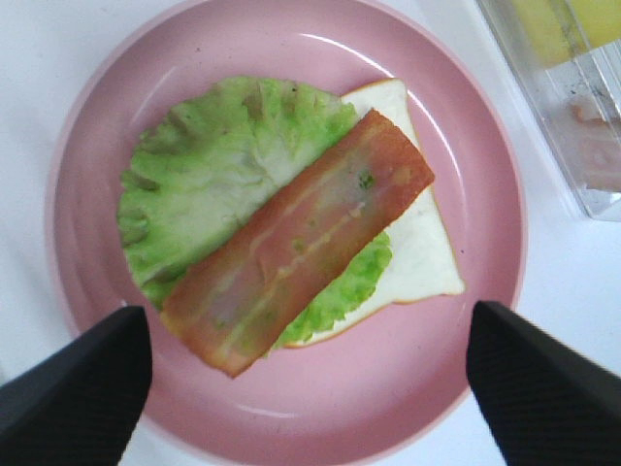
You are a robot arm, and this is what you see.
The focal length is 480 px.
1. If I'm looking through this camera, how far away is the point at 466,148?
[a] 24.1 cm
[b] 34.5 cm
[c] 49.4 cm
[a] 24.1 cm
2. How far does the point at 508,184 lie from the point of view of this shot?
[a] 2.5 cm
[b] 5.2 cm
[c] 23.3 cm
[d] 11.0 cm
[c] 23.3 cm
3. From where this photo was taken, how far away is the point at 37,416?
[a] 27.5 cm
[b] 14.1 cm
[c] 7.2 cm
[c] 7.2 cm
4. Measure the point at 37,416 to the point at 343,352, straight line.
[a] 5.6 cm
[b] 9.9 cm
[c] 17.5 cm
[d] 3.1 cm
[c] 17.5 cm
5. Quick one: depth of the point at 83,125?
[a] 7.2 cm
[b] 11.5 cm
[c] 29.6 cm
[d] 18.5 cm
[d] 18.5 cm
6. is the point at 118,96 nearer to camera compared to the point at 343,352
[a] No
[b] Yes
[b] Yes
